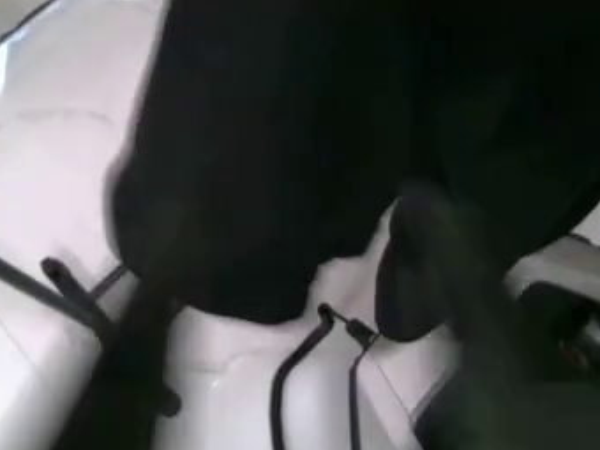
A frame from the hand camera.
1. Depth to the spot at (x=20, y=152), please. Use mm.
1244 mm
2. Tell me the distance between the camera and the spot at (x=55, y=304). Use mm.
869 mm
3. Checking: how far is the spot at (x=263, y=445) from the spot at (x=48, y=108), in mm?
888 mm
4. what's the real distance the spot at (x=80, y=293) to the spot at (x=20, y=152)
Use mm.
391 mm
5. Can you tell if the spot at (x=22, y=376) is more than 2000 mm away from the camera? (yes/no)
No
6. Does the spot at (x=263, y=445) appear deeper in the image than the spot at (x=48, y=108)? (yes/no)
No
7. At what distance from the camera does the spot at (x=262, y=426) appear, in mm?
976 mm
